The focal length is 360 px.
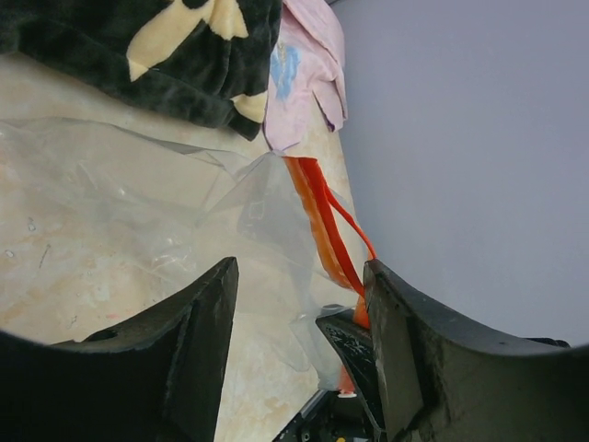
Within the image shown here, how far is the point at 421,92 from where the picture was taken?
2.362 ft

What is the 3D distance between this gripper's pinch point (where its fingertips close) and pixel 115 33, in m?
0.23

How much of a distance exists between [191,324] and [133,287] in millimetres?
275

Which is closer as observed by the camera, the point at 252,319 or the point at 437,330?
the point at 437,330

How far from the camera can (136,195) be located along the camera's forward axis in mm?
343

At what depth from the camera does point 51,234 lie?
28.0 cm

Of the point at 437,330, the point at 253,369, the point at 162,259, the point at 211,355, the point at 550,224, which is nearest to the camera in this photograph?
the point at 437,330

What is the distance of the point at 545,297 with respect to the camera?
0.66m

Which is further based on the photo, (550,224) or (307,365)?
(550,224)

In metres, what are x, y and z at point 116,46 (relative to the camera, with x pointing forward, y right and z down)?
(0.270, -0.139, -0.133)

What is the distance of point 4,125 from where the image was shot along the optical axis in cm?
26.4

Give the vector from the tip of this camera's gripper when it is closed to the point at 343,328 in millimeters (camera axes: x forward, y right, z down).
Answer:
(51, 24, 40)

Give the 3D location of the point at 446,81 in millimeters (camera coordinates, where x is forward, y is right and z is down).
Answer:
(694, 287, -272)

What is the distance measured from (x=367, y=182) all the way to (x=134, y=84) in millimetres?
584

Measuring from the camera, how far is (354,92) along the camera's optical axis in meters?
0.79

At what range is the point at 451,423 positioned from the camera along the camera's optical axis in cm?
6.7

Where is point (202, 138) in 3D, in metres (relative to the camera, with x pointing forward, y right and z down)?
(0.432, -0.116, -0.100)

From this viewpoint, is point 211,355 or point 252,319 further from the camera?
point 252,319

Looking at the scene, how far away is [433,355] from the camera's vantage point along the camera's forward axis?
0.07 metres

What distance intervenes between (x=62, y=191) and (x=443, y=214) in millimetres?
657

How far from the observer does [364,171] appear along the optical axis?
0.80 meters

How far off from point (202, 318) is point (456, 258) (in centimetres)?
72.3

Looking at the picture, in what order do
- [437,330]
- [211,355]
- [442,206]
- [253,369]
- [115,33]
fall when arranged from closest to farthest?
[437,330] → [211,355] → [115,33] → [253,369] → [442,206]

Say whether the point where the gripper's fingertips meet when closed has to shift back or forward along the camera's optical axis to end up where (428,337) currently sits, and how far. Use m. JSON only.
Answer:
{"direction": "back", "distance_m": 0.075}

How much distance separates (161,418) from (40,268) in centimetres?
26.1

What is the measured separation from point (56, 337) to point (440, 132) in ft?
2.28

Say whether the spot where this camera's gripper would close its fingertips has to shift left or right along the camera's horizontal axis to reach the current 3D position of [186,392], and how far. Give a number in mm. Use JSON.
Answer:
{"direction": "left", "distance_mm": 28}
